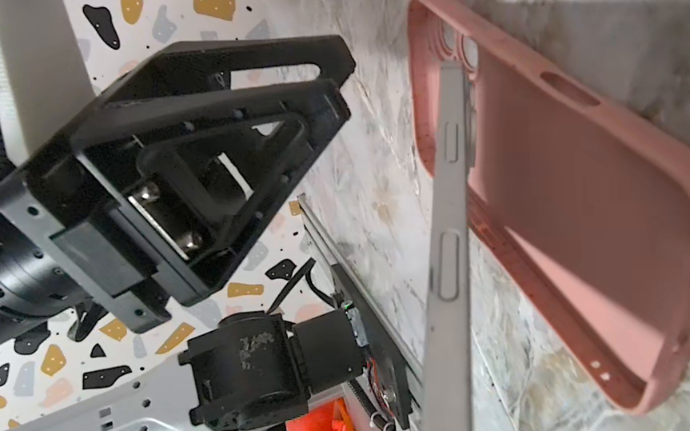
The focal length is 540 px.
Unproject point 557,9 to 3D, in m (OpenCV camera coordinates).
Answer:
(0.058, -0.053, 0.138)

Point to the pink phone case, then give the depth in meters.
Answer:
(591, 206), 0.139 meters

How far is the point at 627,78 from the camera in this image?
0.12 metres

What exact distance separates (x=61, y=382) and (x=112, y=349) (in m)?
0.07

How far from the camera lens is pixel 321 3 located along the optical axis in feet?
1.26

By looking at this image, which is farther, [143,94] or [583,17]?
[143,94]

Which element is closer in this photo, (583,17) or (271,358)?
(583,17)

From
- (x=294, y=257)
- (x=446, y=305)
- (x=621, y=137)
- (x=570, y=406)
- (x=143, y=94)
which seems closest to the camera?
(x=446, y=305)

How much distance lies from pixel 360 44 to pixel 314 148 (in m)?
0.14

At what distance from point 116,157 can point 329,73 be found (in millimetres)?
86

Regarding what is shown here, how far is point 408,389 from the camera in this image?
0.42 m

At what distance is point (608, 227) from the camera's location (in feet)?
0.44

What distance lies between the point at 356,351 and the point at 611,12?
1.341 feet

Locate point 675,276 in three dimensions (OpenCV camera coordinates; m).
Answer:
(0.077, 0.013, 0.114)

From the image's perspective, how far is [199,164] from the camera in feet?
0.71

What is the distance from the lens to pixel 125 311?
8.08 inches

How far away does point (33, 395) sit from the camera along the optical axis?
2.588ft

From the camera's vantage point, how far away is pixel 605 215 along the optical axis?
0.13 meters
